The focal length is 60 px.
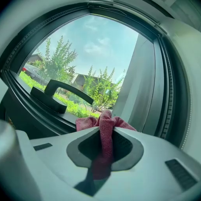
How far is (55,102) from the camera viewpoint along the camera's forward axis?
0.377 ft

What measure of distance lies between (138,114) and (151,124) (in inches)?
3.84

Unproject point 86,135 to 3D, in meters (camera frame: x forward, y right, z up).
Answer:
(0.073, -0.019, -0.046)

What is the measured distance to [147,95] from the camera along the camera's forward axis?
0.760 ft

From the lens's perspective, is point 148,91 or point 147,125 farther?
point 148,91

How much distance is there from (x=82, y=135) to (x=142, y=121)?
0.237 metres

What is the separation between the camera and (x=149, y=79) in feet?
0.804

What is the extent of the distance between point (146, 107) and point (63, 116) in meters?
0.292

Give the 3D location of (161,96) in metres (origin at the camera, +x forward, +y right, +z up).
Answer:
(0.147, 0.215, 0.013)

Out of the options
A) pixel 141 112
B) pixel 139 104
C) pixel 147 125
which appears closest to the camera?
pixel 147 125

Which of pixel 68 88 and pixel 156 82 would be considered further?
pixel 156 82

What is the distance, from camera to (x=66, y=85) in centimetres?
13.0

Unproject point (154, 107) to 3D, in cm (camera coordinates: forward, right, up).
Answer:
(16.3, 19.5, -2.9)

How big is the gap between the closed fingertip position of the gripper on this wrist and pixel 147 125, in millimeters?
178

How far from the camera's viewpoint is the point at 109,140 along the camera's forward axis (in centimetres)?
8.3

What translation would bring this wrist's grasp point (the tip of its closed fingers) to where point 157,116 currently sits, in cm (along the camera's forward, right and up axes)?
(3.1, 17.9, -0.7)

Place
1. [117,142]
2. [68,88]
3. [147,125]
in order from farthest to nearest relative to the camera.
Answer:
[147,125] > [68,88] > [117,142]

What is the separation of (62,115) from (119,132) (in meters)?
0.119

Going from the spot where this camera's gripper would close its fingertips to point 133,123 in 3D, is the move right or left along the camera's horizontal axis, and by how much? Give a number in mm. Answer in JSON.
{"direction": "right", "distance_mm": 153}

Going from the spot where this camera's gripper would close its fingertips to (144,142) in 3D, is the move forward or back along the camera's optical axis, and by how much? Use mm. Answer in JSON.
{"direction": "back", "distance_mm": 64}

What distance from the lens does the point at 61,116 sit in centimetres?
11.2

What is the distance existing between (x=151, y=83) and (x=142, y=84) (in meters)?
0.082

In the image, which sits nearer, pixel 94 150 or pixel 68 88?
pixel 94 150

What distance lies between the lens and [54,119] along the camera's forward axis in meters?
0.098

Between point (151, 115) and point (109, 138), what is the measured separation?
190mm

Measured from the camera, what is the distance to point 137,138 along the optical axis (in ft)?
0.175

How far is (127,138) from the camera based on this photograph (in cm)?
6.2
